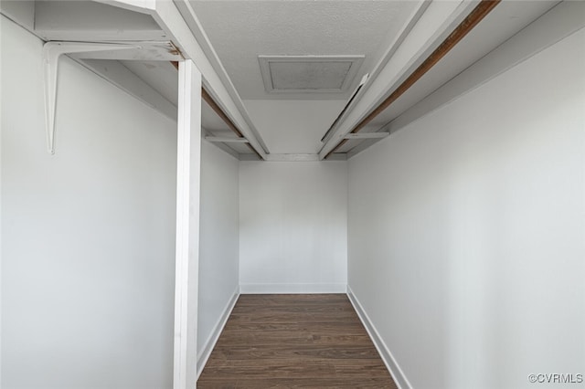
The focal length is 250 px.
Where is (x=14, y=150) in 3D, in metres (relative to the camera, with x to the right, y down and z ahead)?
(-0.77, -0.12, 0.69)

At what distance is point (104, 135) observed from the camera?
3.37 ft

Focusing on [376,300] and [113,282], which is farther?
[376,300]

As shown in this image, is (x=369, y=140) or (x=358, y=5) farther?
(x=369, y=140)

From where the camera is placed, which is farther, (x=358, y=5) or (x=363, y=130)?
(x=363, y=130)

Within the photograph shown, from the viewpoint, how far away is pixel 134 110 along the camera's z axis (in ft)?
3.97

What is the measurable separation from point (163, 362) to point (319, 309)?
1.94 meters

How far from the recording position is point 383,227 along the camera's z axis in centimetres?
218

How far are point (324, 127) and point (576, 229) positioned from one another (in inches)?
115

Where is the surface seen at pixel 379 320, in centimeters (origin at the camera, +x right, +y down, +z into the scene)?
(78, 113, 224)

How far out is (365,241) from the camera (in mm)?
2713

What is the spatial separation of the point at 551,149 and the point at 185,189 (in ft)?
3.86

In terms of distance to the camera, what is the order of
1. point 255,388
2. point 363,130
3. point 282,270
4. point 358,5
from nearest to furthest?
point 358,5, point 255,388, point 363,130, point 282,270

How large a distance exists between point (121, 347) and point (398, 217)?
181 centimetres

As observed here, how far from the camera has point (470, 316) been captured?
44.0 inches

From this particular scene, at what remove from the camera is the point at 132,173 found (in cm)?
119

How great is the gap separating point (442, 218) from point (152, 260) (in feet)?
5.17

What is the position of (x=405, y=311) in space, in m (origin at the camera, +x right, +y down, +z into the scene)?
(0.78, 0.81, 1.74)

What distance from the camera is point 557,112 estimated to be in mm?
757

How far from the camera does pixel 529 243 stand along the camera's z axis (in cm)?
84

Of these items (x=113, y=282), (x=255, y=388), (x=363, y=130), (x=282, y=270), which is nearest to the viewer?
(x=113, y=282)

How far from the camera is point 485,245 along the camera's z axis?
1.04 m

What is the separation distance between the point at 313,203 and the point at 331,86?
1.53 m
